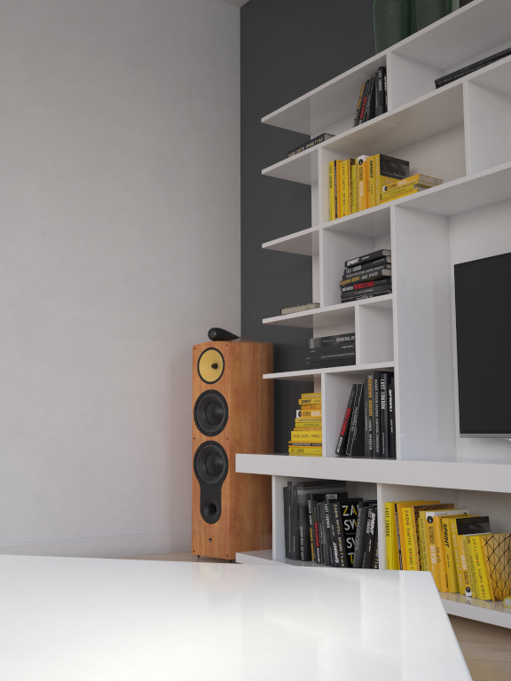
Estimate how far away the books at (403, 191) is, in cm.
303.5
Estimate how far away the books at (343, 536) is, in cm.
309.5
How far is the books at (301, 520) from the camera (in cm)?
326.9
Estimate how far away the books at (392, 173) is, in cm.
314.5
